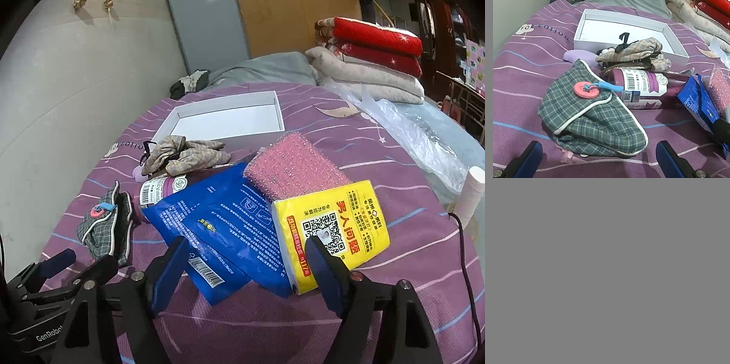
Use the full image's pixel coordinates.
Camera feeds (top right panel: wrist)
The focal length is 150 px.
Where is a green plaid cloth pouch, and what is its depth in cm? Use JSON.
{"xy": [593, 116], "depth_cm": 12.5}
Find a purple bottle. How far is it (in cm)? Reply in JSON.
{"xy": [649, 87], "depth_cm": 18.0}
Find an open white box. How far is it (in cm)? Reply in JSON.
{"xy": [590, 33], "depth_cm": 36.3}
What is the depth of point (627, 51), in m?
0.190
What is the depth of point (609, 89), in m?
0.143
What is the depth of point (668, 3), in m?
0.817
